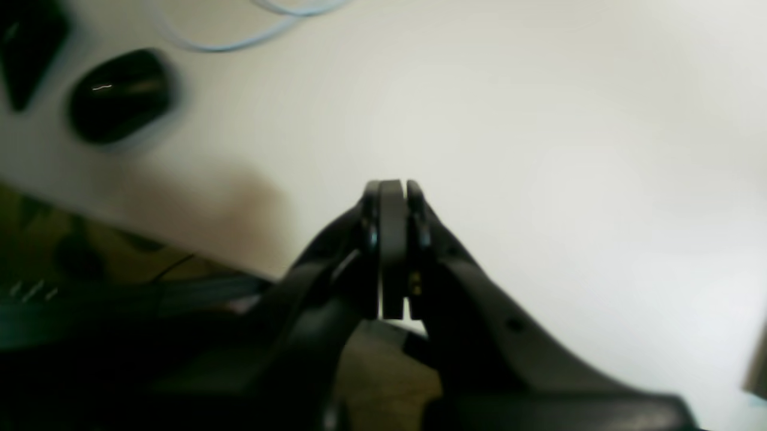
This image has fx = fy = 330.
The black mouse measures 6.5 centimeters across.
The distance from the camera to the black mouse is 28.4 centimeters.
